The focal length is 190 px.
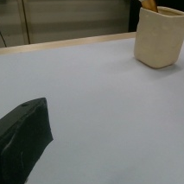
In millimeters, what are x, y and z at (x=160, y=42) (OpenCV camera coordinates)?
(131, -94, 345)

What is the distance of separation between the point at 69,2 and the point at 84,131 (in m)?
1.48

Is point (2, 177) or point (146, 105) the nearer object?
point (2, 177)

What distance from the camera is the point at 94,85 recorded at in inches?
12.67

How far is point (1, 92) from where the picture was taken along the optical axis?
29.7 centimetres

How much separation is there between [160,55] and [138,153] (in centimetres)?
22.4

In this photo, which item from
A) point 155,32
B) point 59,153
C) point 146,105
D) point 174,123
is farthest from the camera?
point 155,32

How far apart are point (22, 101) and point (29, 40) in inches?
53.25

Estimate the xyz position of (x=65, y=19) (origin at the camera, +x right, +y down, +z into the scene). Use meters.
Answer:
(-0.211, -0.587, 1.559)

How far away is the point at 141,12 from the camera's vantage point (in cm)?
35.9

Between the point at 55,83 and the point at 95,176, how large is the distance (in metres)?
0.18

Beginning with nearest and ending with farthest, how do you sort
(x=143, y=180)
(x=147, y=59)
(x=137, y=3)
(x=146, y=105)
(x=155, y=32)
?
(x=143, y=180)
(x=146, y=105)
(x=155, y=32)
(x=147, y=59)
(x=137, y=3)

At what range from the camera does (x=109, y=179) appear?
182 mm

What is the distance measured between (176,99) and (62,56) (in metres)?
0.25

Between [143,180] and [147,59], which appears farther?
[147,59]

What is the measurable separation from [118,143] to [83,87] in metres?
0.13

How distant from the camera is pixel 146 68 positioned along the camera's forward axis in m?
0.38

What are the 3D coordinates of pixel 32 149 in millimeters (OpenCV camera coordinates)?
(-24, 24, 80)

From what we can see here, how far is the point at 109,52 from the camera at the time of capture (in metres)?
0.45

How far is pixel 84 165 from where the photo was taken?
0.642 feet

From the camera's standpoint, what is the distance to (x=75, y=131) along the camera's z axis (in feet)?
0.77

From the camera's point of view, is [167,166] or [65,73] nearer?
[167,166]

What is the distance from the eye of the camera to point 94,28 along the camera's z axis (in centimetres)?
172.5
